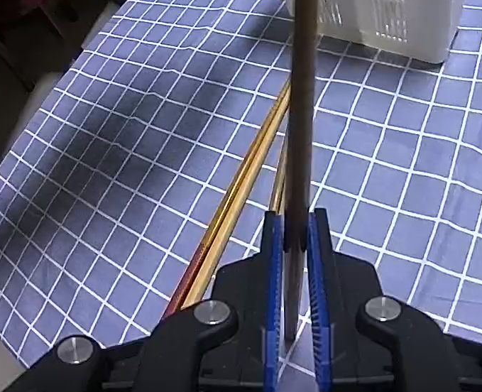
what depth is the spot at column 142, row 211 at
Roughly is fine.
Answer: 32 cm
Compare the depth of the spot at column 55, row 7 and the spot at column 315, row 204; which is closer to the camera?
Answer: the spot at column 315, row 204
Pick the farther one: the spot at column 295, row 235 or the spot at column 94, row 172.
Answer: the spot at column 94, row 172
What's the range from the camera to the spot at column 71, row 205? Roughly is fine.
Answer: 35 cm
What's the distance between the spot at column 55, row 7 and the spot at column 71, row 205? Roughly is fine.
Answer: 125 cm
